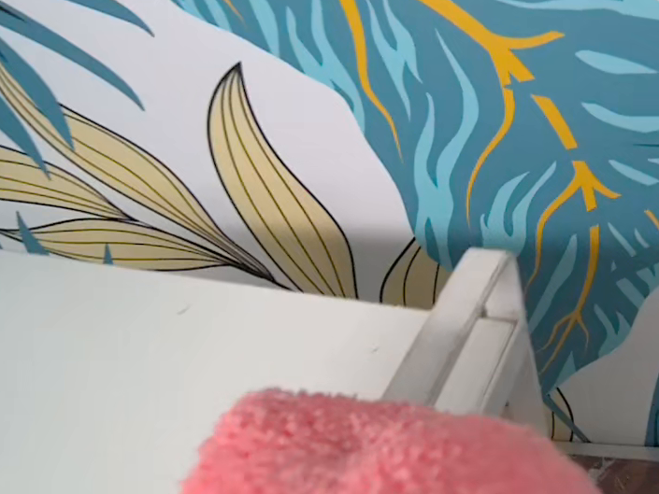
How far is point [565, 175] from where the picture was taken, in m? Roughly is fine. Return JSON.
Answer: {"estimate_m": 0.40}
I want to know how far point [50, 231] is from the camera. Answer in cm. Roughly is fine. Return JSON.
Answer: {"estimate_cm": 63}
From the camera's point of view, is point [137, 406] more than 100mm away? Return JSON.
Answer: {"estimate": true}
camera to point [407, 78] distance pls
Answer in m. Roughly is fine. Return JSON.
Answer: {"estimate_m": 0.41}
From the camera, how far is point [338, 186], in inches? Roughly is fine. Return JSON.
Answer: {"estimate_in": 19}
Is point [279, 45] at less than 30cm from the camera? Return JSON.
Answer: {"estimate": false}
